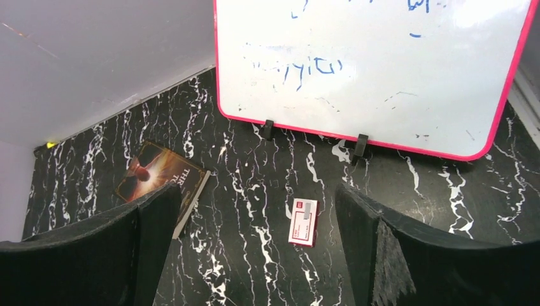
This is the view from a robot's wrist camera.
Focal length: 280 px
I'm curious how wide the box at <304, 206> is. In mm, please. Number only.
38
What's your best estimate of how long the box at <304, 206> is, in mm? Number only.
69
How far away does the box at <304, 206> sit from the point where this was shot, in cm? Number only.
43.6
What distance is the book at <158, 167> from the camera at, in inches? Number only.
23.4
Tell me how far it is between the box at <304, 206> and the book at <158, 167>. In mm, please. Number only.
339
